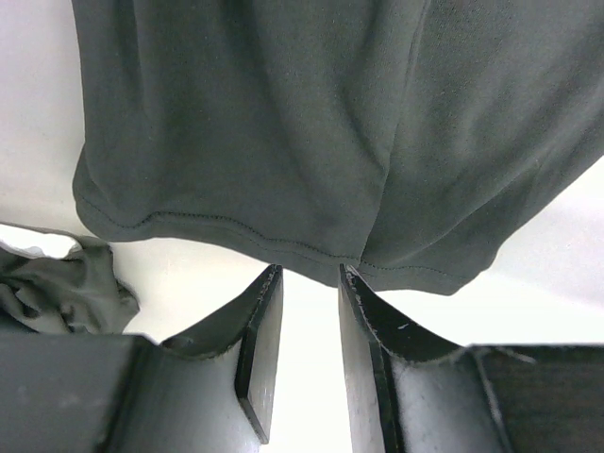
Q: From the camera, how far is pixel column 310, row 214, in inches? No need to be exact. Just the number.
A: 6
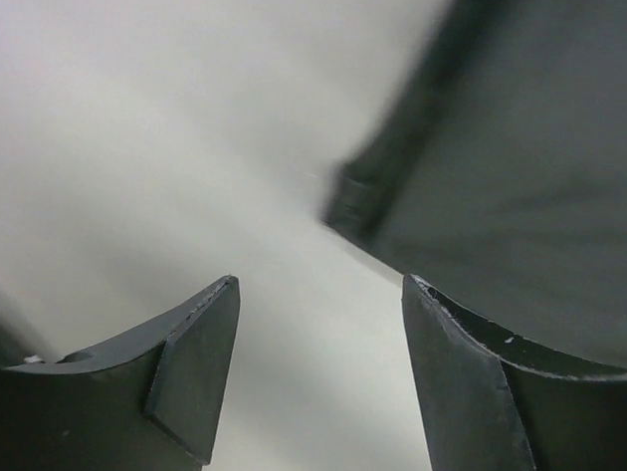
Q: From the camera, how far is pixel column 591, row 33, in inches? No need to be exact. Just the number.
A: 8
